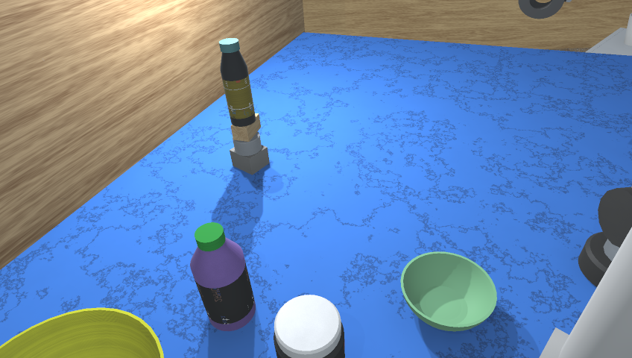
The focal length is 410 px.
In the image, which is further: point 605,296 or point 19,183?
point 19,183

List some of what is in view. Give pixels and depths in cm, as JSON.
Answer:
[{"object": "bottle", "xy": [236, 83], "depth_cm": 64.2}, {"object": "bowl", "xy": [448, 291], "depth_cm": 50.6}, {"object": "cylinder", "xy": [248, 146], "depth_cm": 70.6}]

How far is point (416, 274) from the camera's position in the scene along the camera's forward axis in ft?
1.669

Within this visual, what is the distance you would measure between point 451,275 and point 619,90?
2.373 ft

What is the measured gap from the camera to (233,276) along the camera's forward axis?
436 mm

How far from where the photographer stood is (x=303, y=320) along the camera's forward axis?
0.369 metres

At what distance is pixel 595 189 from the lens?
2.126ft

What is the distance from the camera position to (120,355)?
437mm

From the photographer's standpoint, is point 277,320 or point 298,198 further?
point 298,198

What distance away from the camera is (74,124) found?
64.9cm

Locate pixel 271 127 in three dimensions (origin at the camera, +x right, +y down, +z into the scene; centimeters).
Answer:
(-9.5, -11.1, 86.9)

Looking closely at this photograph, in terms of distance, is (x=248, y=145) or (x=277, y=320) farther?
(x=248, y=145)

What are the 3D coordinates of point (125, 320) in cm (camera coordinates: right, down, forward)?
(-20.0, 14.8, 42.6)

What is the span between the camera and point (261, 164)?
743 mm

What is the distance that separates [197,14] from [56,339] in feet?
2.239

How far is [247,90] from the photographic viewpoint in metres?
0.659

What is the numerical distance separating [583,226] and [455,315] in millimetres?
263

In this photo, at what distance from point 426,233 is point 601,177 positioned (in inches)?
13.00
